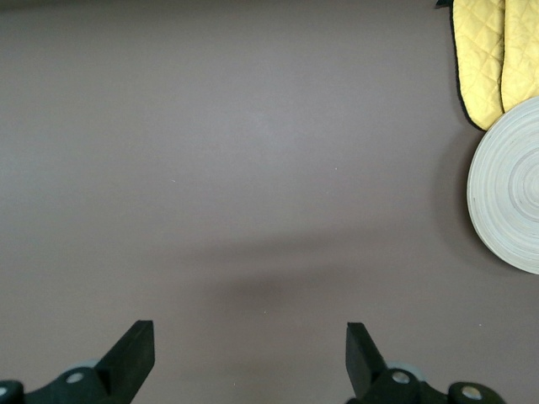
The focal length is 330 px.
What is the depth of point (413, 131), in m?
0.548
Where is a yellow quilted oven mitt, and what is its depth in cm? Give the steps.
Position in the image: (477, 18)
Edge pixels: (457, 65), (501, 65)
Size in the image = 501 - 457 = 44 px
Actual size ≈ 6.6 cm
Depth = focal length × actual size / size in the image = 330 × 6.6 / 44 = 49.5 cm
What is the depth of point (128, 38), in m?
0.537
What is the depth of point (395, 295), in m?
0.576
